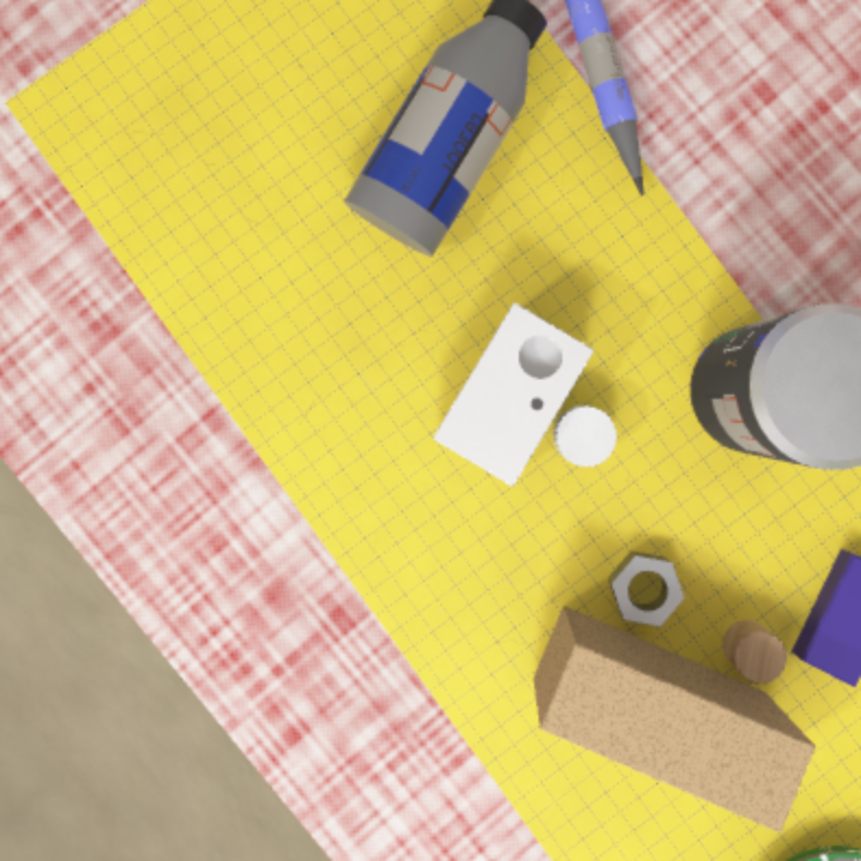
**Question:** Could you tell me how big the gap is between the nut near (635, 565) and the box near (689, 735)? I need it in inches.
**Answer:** 0.3 in

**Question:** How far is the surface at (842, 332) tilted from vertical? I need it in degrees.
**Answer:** 90°

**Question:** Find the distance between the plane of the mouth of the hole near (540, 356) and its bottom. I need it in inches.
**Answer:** 0.5 in

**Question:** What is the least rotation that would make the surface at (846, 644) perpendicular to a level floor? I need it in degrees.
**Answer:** 90°

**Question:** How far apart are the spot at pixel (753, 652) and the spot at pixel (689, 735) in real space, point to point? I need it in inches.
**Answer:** 2.7 in

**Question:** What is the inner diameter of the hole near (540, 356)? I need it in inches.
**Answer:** 0.8 in

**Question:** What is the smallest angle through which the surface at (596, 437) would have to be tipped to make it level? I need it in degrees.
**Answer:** 0°

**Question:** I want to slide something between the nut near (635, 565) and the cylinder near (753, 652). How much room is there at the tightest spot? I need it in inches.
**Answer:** 1.3 in

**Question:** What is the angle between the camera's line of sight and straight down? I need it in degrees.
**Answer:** 4°

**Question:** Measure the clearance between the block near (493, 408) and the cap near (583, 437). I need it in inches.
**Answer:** 0.2 in

